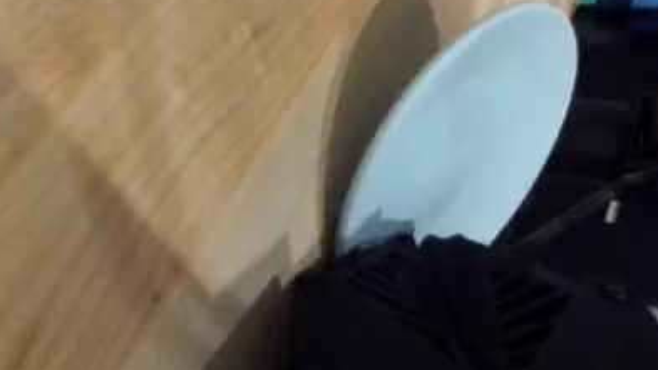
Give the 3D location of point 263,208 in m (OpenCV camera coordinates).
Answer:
(-0.015, 0.006, 0.142)

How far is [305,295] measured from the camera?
147 mm

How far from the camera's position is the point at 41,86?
0.262ft

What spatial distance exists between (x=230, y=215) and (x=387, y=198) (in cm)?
6.8

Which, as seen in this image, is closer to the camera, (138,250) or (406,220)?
(138,250)

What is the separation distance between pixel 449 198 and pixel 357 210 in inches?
1.68

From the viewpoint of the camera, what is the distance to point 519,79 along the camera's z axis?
20.0 centimetres

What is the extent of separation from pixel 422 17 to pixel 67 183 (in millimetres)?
164

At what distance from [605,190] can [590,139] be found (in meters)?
0.05

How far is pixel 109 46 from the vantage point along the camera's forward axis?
0.09 metres

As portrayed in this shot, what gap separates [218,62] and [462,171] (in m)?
0.11

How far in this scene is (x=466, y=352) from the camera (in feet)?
0.48

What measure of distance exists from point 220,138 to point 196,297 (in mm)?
33

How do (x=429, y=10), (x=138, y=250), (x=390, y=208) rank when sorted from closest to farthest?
1. (x=138, y=250)
2. (x=390, y=208)
3. (x=429, y=10)

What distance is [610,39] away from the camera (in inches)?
81.41

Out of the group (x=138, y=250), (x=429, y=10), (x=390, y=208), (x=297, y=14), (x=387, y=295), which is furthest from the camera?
(x=429, y=10)

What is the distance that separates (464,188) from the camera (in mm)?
211

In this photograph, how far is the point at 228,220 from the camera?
0.13m

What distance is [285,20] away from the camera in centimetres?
13.6

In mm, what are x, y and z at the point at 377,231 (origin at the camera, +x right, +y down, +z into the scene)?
(14, 14, 183)

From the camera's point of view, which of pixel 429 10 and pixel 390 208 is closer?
pixel 390 208

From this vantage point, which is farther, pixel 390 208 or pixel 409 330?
pixel 390 208

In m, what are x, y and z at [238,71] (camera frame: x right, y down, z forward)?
(-0.018, -0.023, 0.123)
